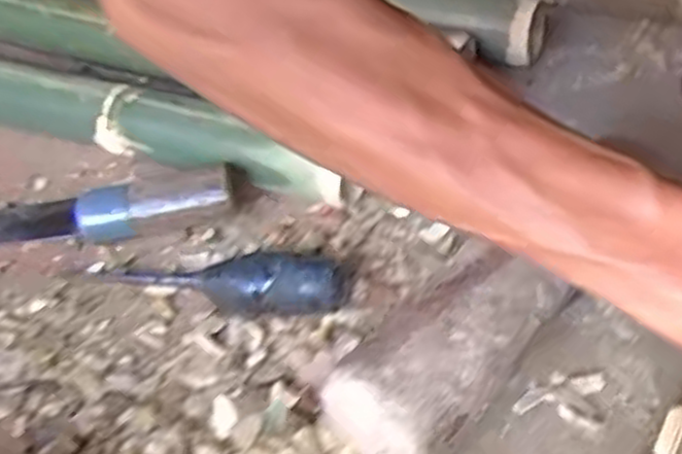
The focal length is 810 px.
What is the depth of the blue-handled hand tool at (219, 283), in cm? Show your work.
Edges: (82, 275), (349, 275)
Physical size across the view: about 17.0 cm
Apparent size = 349 - 82 = 267 px
Depth = focal length * physical size / apparent size = 810 * 17.0 / 267 = 51.6 cm
